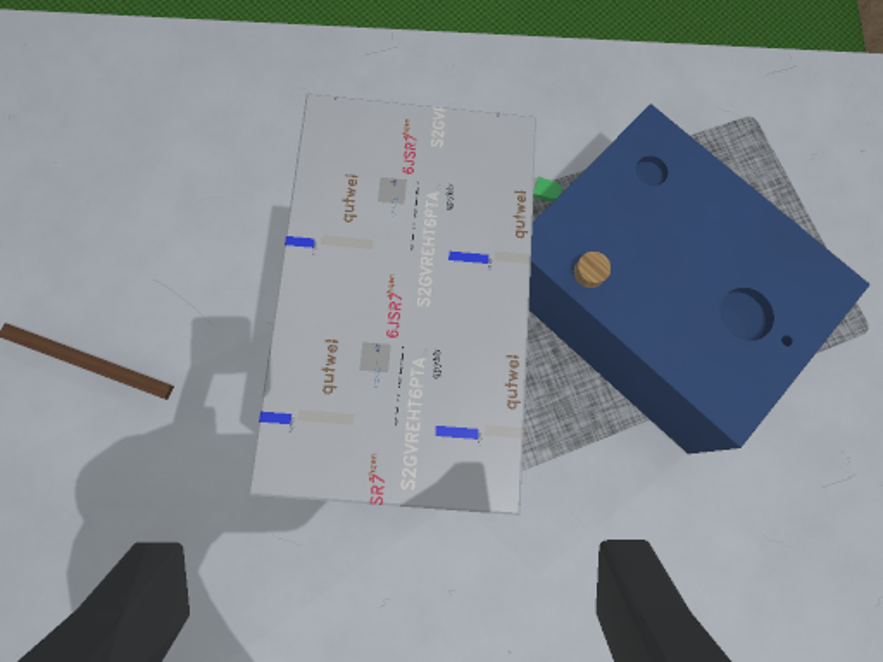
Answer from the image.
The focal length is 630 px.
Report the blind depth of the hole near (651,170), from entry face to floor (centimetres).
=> 0.8
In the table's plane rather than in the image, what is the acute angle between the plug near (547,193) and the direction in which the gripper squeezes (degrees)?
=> 17
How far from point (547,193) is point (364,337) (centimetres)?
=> 32.6
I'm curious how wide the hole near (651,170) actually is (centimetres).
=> 2.3
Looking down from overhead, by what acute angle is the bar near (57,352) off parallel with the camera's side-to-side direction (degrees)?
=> 20
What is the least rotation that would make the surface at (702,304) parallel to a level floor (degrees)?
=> 0
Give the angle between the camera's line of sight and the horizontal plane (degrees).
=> 76
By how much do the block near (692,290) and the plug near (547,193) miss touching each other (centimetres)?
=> 0.8
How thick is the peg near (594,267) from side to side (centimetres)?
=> 2.2
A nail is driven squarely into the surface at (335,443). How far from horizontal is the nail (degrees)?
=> 90
